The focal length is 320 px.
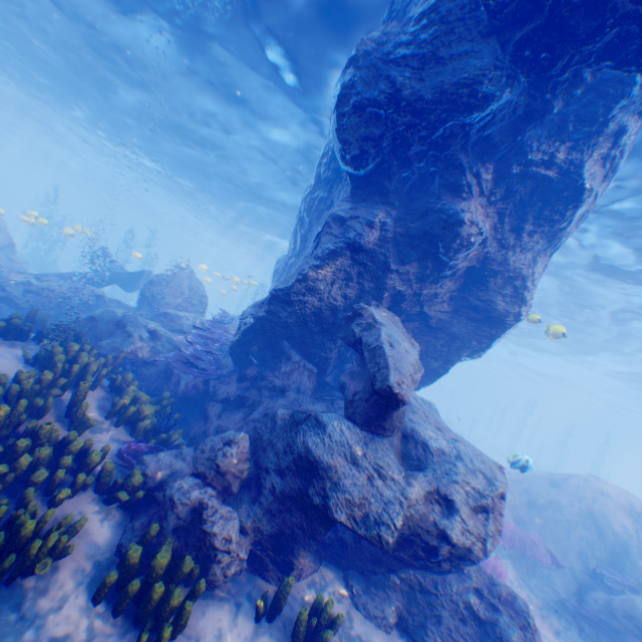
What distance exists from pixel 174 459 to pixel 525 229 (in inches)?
357

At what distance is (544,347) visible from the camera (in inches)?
1308

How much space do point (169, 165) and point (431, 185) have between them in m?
25.6

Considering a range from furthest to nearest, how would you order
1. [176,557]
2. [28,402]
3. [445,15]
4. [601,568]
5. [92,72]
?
[92,72] → [601,568] → [445,15] → [28,402] → [176,557]

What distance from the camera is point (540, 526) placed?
12188 millimetres

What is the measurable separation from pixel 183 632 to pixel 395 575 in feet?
11.8

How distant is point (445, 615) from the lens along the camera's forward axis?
5496 millimetres

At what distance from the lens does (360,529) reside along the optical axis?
4562 millimetres

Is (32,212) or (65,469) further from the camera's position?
(32,212)

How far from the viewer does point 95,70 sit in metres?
16.7

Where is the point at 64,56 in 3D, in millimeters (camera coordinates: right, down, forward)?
(-13262, -13677, 16609)

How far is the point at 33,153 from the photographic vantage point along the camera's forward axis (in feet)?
141

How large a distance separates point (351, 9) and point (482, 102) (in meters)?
5.59

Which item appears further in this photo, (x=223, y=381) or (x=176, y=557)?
(x=223, y=381)

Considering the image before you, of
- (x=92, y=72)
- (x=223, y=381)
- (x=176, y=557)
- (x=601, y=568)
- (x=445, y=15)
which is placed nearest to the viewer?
(x=176, y=557)

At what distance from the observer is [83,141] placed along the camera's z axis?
2914 centimetres

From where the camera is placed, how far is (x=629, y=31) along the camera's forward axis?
4.55m

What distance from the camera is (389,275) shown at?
7.59 m

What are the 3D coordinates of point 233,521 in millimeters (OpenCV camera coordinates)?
(-1224, 2791, 4477)

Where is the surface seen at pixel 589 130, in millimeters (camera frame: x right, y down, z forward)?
(5571, -3946, 6664)

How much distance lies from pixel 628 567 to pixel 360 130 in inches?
632

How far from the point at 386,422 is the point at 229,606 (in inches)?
138

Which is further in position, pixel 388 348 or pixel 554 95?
pixel 554 95
